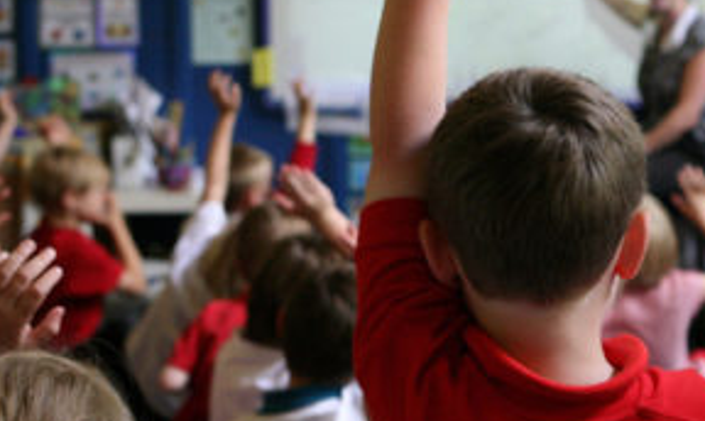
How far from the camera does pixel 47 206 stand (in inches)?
124

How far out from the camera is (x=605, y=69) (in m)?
5.15

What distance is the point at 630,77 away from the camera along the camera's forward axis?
5139mm

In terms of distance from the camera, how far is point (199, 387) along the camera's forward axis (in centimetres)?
281

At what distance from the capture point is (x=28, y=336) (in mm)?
1232

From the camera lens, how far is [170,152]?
487 cm

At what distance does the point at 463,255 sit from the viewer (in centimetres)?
101

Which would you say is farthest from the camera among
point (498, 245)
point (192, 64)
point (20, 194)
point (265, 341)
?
point (192, 64)

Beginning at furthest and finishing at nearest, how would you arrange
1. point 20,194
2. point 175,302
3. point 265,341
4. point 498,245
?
point 20,194 > point 175,302 > point 265,341 > point 498,245

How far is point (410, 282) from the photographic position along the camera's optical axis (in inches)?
41.8

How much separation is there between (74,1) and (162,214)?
1.38 meters

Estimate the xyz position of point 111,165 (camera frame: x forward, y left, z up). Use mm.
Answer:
(4920, 905, 174)

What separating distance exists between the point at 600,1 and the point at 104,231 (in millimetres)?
2361

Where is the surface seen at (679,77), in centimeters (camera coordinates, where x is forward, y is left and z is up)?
(445, -117, 48)

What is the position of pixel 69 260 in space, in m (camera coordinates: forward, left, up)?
(2.85, 0.61, -0.11)

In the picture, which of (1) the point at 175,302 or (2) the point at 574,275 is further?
(1) the point at 175,302

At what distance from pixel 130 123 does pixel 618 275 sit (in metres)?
4.09

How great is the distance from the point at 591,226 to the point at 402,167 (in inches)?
7.2

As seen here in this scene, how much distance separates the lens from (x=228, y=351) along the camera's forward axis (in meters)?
2.35

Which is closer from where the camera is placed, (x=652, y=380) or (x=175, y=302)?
(x=652, y=380)

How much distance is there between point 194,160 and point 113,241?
1.80 m

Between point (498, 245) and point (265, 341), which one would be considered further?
point (265, 341)

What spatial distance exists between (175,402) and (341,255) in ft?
4.55
